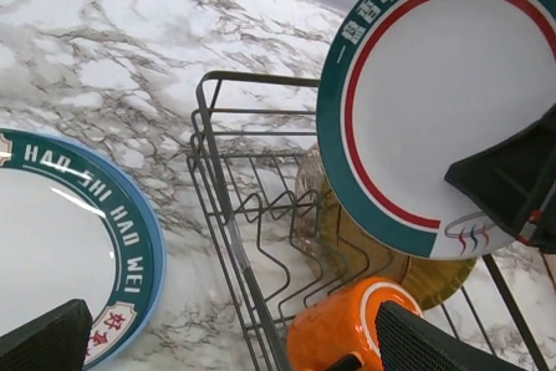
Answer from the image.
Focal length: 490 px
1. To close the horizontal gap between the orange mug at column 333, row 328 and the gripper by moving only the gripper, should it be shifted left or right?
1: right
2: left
1
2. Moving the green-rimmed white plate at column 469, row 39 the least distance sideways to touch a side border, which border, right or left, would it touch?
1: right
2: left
1
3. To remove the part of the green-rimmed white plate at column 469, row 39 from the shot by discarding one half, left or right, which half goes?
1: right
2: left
1
